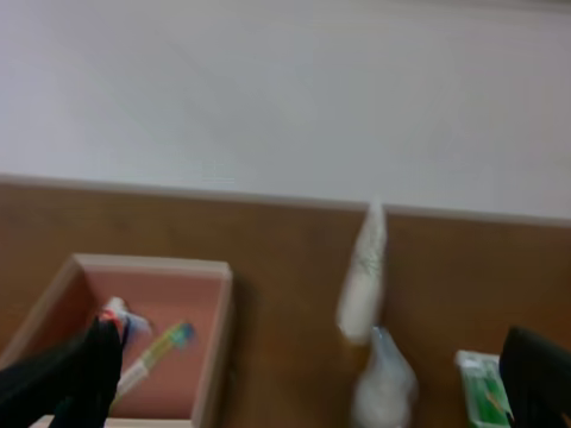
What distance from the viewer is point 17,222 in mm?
676

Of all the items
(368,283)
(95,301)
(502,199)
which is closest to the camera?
(368,283)

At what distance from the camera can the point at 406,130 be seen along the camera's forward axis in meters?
0.620

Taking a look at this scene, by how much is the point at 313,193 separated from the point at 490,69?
1.146 ft

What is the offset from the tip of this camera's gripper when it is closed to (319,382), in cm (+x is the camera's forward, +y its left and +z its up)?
(36.3, -3.5, -16.6)

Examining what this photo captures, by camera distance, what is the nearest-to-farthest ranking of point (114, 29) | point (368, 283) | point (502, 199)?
point (368, 283)
point (114, 29)
point (502, 199)

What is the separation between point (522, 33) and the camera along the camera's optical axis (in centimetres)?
51.3

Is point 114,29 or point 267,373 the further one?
point 114,29

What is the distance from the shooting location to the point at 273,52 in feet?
1.864

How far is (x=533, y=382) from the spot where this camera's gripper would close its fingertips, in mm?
50

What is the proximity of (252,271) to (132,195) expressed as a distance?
0.306 m

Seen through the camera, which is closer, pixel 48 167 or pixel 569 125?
pixel 569 125

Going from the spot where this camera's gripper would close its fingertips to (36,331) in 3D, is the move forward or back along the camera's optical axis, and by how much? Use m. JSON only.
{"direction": "forward", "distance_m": 0.314}

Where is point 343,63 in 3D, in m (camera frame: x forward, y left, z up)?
(0.566, -0.086, 0.223)

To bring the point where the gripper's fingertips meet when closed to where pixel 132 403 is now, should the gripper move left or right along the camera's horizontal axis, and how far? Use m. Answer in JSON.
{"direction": "left", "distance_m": 0.174}

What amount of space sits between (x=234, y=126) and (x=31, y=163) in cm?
40.4

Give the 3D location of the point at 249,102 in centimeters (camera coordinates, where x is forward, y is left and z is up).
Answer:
(62.0, 5.7, 17.8)

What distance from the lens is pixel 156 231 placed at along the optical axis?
667mm

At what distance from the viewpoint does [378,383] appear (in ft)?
0.948

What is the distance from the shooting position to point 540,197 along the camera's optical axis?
2.211 ft

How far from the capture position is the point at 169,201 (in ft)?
2.401

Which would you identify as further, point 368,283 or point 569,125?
point 569,125

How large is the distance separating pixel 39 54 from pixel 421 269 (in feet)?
2.242

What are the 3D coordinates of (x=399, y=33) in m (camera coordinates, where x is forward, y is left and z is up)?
(0.532, -0.161, 0.254)

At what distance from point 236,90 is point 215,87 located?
0.105 ft

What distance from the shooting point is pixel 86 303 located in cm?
49.1

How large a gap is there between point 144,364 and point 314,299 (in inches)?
9.25
